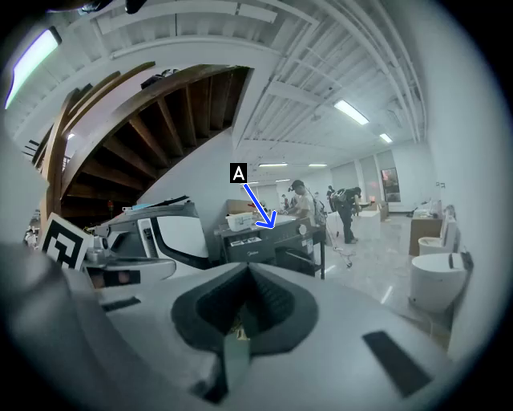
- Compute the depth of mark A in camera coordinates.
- About 0.70 meters.
